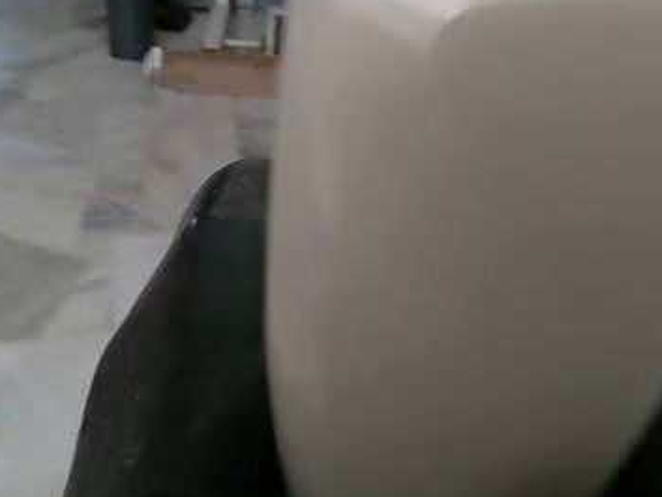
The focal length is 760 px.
In camera coordinates, the spot at pixel [475, 286] has a depth of 6.5 cm.
In this image, the depth of the cream dustpan handle at [542, 117] is roughly 5.6 cm.
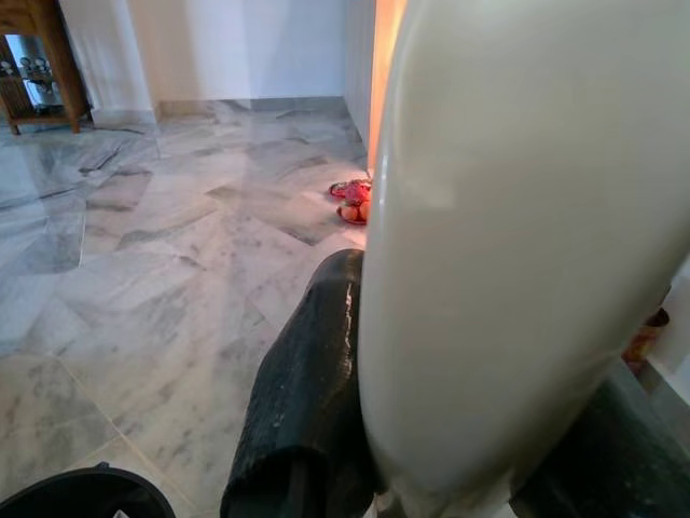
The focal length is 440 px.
In camera coordinates, the dustpan handle at [507, 239] has a depth of 6.2 cm.
In this image, the depth of the spot at pixel [192, 372] is roughly 103.1 cm.
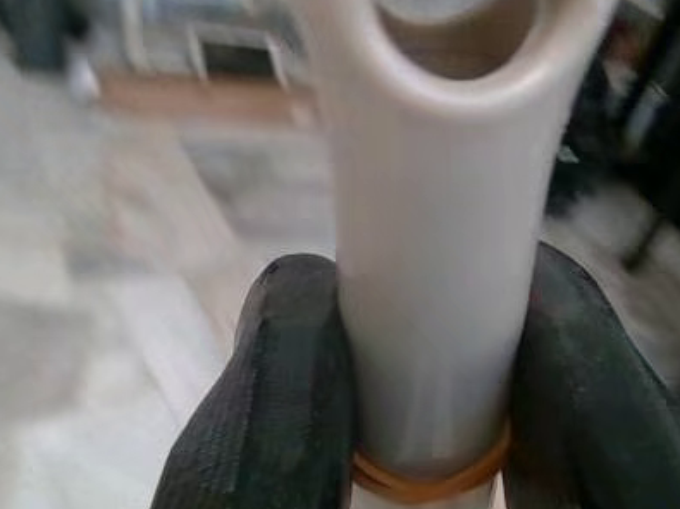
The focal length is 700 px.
In camera coordinates, the cream broom handle at [432, 265] has a depth of 6.5 cm.
In this image, the depth of the spot at pixel [668, 398] is roughly 6.4 cm.
